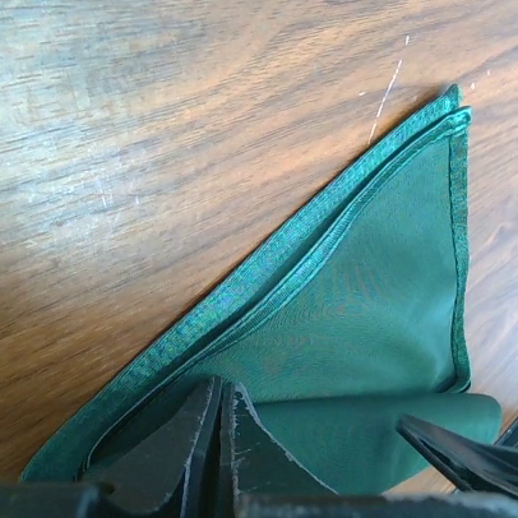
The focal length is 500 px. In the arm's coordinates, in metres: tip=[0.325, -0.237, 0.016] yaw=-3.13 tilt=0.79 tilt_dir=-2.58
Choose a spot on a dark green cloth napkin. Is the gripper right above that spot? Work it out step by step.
Dark green cloth napkin: at (336, 323)
Spot straight below the gripper: (210, 381)
Offset right in the picture ≈ 0.059 m
Offset up in the picture ≈ 0.000 m
Picture right, in the arm's axes = (cos(yaw), sin(yaw)) = (cos(-3.13), sin(-3.13)) = (-1.000, -0.012)
Picture up, in the arm's axes = (-sin(yaw), cos(yaw)) = (0.012, -1.000)
Move = offset right * picture right + offset up * picture up = 0.059 * (-1.000, -0.012) + 0.000 * (0.012, -1.000) = (-0.059, -0.001) m
Goal = tip + move = (0.325, -0.237) + (-0.059, -0.001) = (0.266, -0.238) m
Distance to move = sqrt((-0.059)^2 + (-0.001)^2) = 0.059 m
Lined up (within 0.02 m)? 0.059 >= 0.02, so no
